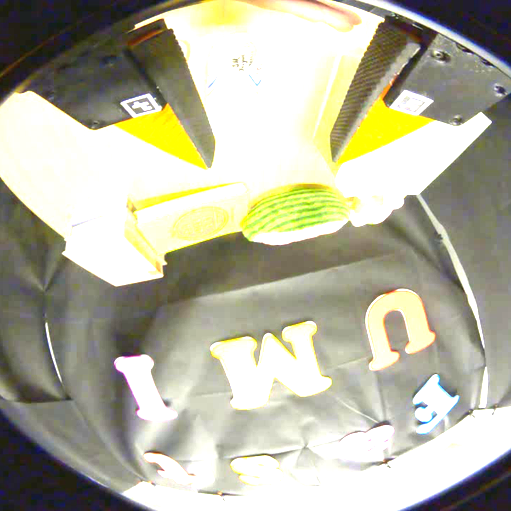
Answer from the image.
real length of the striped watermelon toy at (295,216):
299mm.
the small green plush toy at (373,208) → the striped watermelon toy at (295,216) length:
256mm.
